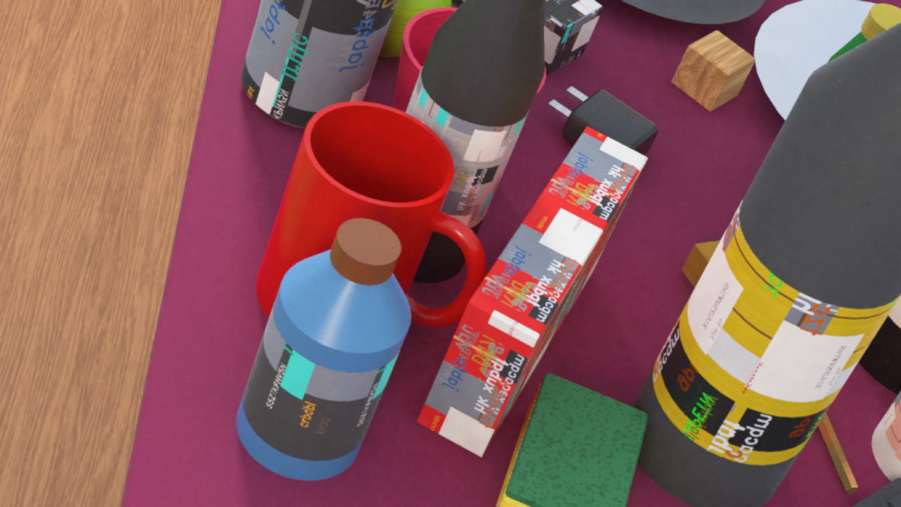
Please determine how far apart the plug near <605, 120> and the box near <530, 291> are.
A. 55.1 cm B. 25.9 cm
B
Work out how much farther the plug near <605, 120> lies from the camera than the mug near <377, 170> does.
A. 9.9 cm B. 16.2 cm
B
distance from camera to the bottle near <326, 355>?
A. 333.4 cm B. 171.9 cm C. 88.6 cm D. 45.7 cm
C
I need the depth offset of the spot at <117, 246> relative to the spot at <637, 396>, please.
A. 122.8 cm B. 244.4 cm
A
